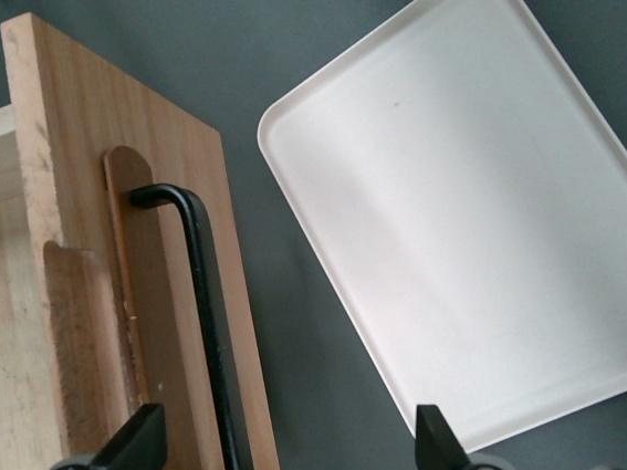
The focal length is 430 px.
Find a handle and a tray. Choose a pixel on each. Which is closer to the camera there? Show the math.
Handle: at (209, 354), depth ≈ 17.1 cm
Tray: at (473, 220), depth ≈ 39.0 cm
Comparison: 17.1 < 39.0
Answer: handle
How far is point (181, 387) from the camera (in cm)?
19.1
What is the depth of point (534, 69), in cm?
37.3
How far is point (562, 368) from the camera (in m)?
0.368
